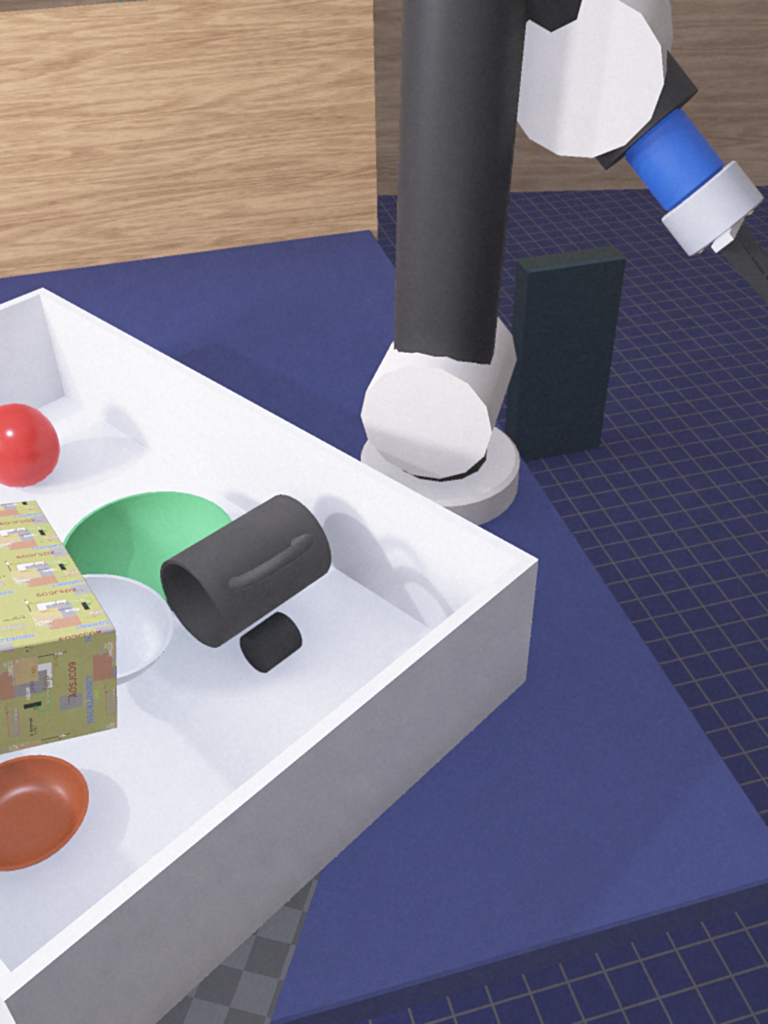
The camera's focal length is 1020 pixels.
Is the mug at (244, 571) less than 1000 millimeters from the camera? Answer: yep
Does the point at (569, 164) appear deeper in the image than the point at (399, 470)? Answer: yep
Compute the norm of the vector from the mug at (244, 571) to the cylinder at (270, 642). [millimeters] No need to be exact. Answer: 61 millimeters
The cylinder at (270, 642) — depth? [millimeters] No need to be exact. Answer: 746 millimeters
